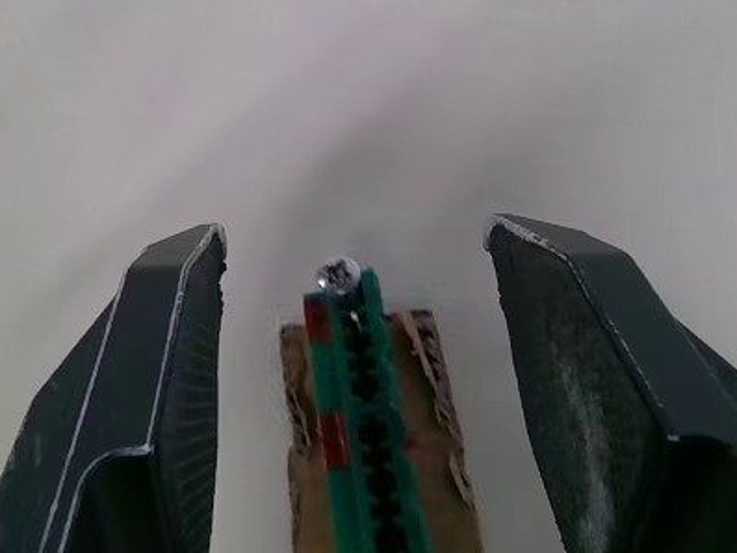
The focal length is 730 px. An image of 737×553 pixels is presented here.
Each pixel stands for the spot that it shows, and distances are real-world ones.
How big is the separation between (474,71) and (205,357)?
91 mm

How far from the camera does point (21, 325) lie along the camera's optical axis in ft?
0.42

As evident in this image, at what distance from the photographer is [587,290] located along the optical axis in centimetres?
7.4

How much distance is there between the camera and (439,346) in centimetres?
11.6

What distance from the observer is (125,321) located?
0.07 m

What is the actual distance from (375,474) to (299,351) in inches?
0.96

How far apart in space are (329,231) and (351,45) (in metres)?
0.05

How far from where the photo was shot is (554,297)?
0.264ft

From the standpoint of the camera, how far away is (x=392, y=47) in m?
0.15

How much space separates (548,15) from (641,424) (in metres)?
0.11

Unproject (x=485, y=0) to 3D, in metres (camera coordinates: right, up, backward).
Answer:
(0.025, 0.059, -0.153)

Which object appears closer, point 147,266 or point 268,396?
point 147,266

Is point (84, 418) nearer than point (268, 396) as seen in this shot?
Yes

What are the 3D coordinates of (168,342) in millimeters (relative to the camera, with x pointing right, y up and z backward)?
(-19, -6, -68)

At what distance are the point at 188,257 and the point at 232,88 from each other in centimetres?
7.8

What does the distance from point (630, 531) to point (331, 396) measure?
0.163ft

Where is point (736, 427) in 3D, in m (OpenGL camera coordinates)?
(0.030, -0.012, -0.063)

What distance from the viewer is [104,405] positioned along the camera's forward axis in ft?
0.20

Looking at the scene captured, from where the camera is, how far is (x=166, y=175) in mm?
139

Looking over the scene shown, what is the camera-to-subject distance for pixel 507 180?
133 mm

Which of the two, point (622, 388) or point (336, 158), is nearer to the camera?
point (622, 388)
